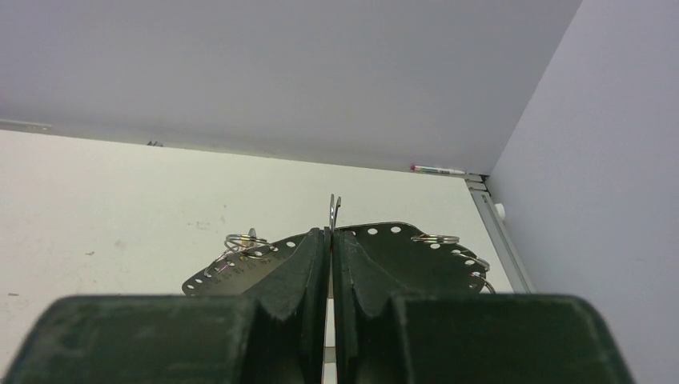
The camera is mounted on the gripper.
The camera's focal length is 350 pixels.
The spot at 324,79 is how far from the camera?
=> Around 0.667 meters.
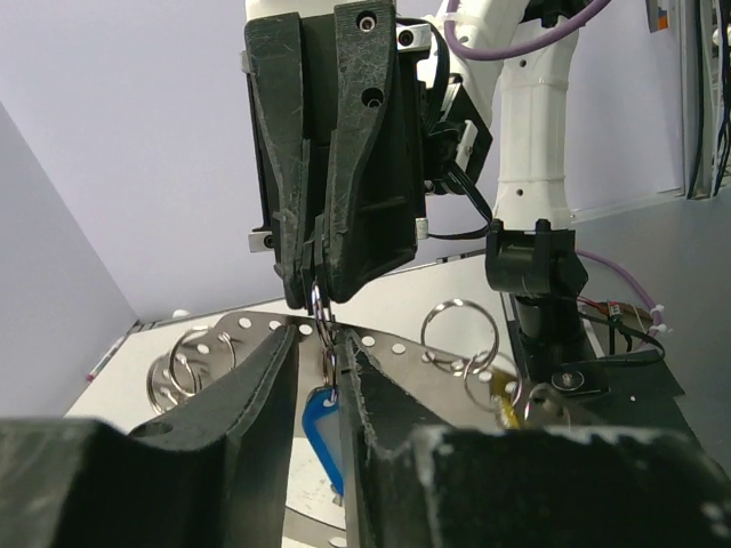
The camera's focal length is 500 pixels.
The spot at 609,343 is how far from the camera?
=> Around 0.547 meters.
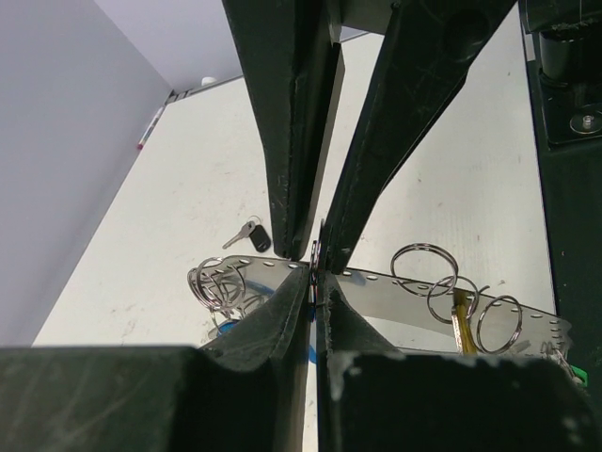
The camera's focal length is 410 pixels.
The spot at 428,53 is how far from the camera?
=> Around 0.080 meters.
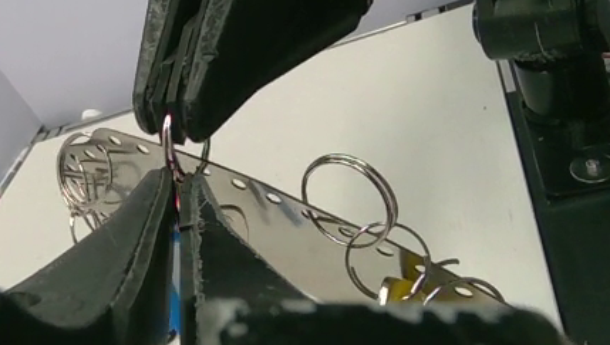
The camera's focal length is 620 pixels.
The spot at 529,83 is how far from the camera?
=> Around 0.515 meters.
